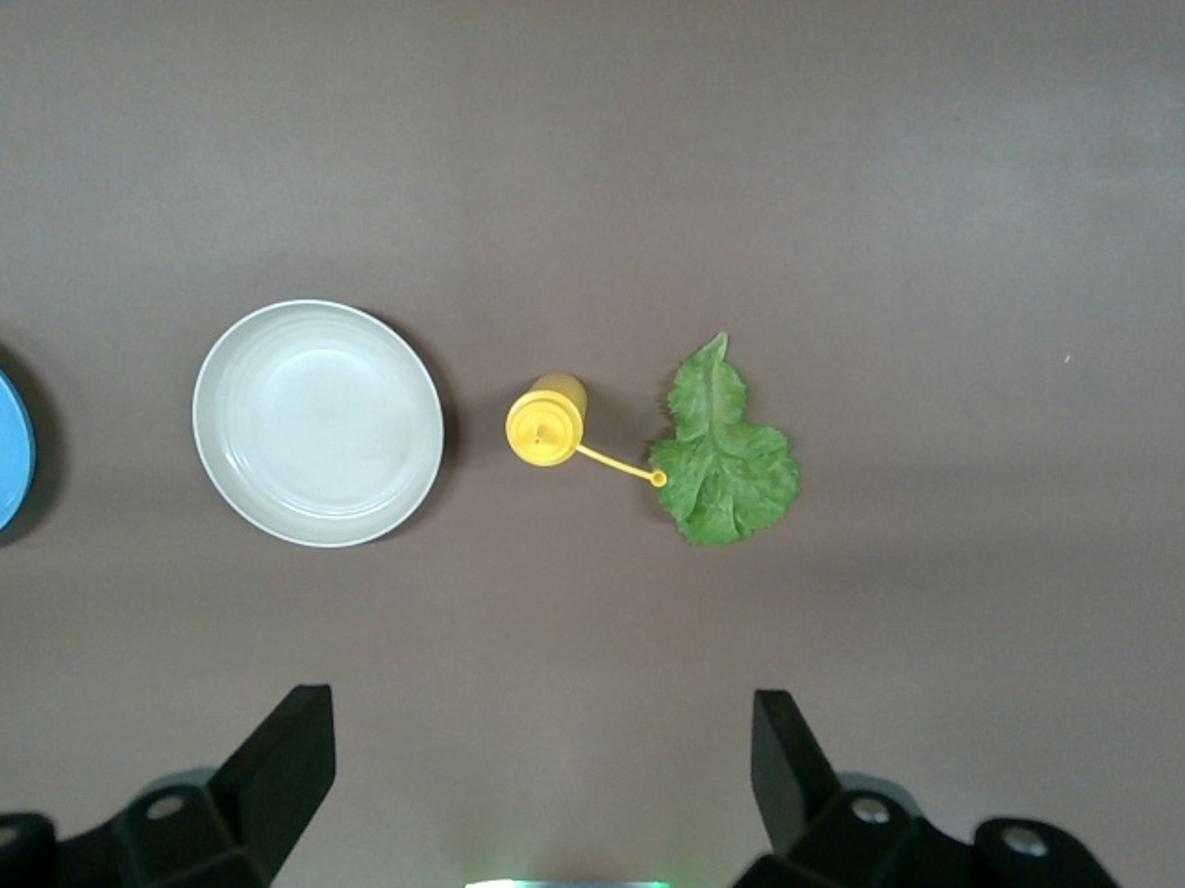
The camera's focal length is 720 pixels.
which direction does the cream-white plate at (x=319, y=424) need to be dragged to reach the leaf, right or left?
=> right
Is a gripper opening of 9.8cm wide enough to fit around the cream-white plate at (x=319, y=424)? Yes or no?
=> no
